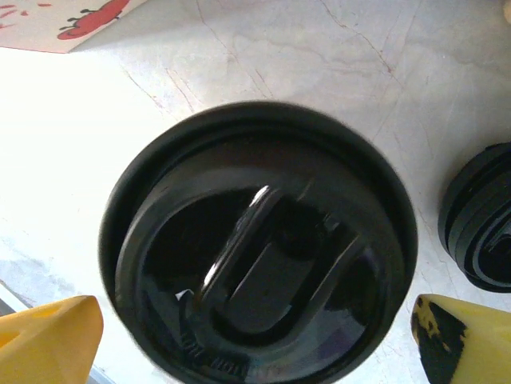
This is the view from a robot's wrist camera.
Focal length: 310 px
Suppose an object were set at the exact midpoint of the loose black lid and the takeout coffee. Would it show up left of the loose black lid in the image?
yes
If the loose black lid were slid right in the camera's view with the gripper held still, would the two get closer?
no
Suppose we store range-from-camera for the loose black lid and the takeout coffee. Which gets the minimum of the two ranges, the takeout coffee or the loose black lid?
the takeout coffee
